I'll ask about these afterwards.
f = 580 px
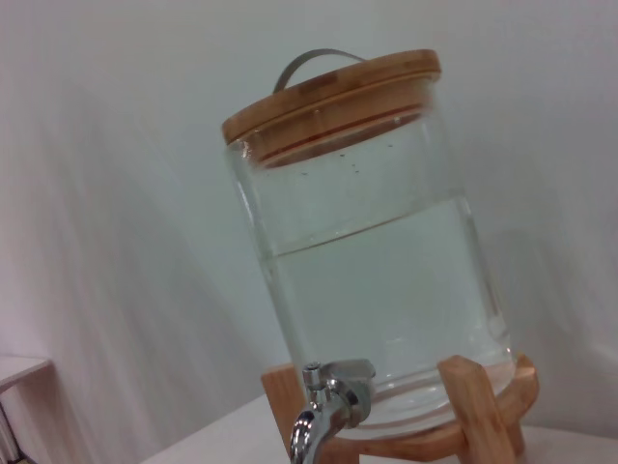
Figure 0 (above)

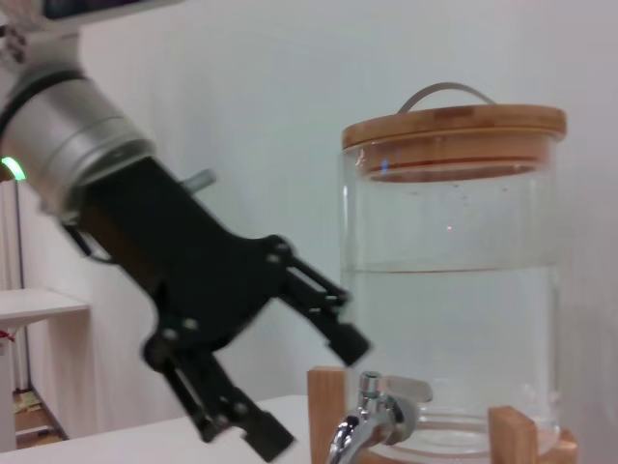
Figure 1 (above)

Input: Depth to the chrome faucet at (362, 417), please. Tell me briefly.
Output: 35.6cm, roughly.
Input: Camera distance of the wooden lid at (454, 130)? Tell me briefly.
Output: Roughly 33.5cm from the viewpoint.
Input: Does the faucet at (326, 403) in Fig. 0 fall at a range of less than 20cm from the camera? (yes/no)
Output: No
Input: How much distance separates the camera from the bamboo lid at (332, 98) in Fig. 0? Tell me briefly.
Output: Roughly 31.9cm from the viewpoint.
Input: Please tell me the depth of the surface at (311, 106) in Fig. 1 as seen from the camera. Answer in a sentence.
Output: That's 79.1cm.
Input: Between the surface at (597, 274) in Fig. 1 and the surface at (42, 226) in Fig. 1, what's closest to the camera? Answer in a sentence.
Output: The surface at (597, 274) in Fig. 1 is in front.
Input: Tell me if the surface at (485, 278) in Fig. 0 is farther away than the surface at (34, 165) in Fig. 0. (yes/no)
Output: No
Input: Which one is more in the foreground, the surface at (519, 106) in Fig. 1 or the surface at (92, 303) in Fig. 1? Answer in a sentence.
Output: The closer one is the surface at (519, 106) in Fig. 1.
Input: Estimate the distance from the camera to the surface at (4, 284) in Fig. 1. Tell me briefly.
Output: Looks like 248.2cm.
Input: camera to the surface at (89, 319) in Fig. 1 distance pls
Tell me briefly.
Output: Around 168.9cm.
